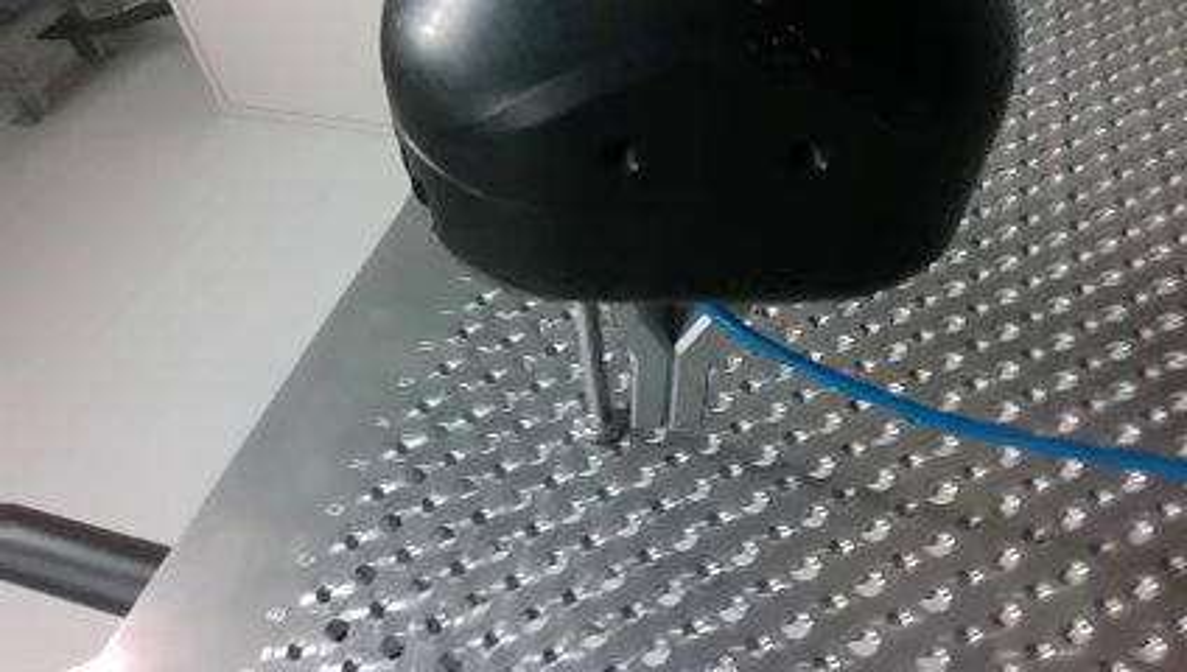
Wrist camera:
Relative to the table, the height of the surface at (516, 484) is zero centimetres.
